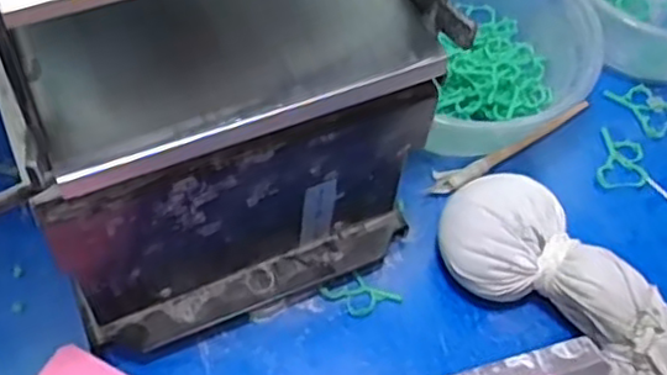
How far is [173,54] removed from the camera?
0.859 ft

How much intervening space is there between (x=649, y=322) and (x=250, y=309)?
174 millimetres

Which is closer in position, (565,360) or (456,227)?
(565,360)

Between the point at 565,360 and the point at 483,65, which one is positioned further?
the point at 483,65

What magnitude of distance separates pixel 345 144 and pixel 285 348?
0.353ft

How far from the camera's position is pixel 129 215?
0.28 metres

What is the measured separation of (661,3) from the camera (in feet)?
1.64

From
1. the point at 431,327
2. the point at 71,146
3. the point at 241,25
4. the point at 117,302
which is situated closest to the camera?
the point at 71,146

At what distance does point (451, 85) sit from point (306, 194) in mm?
133

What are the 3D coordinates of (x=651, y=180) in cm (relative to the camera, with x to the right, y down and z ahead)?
(17.2, -0.4, 42.5)

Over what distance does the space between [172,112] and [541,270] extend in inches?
7.68

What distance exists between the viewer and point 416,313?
0.38m

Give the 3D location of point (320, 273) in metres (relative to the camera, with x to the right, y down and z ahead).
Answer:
(-0.006, 0.040, 0.369)

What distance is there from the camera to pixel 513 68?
1.375ft

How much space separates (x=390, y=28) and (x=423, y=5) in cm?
1.5

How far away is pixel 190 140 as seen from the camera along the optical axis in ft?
0.80

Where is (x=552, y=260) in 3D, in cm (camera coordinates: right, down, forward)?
(10.0, 3.3, 36.1)

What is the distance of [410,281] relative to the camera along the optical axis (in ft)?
1.27

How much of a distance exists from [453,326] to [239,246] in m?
0.11

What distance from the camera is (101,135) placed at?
0.794ft

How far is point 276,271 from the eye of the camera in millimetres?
367

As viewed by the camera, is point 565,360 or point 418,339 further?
point 418,339

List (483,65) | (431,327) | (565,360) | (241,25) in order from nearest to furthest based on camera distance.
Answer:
(565,360) < (241,25) < (431,327) < (483,65)
